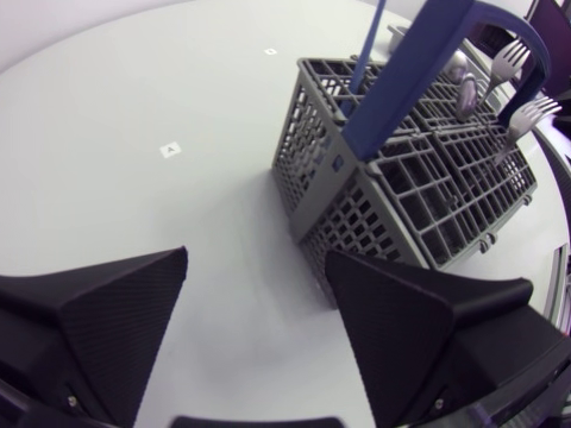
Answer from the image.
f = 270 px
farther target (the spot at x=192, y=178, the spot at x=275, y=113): spot at x=275, y=113
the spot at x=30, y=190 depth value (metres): 0.18
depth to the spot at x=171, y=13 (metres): 0.36
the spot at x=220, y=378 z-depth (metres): 0.17
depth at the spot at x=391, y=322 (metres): 0.07
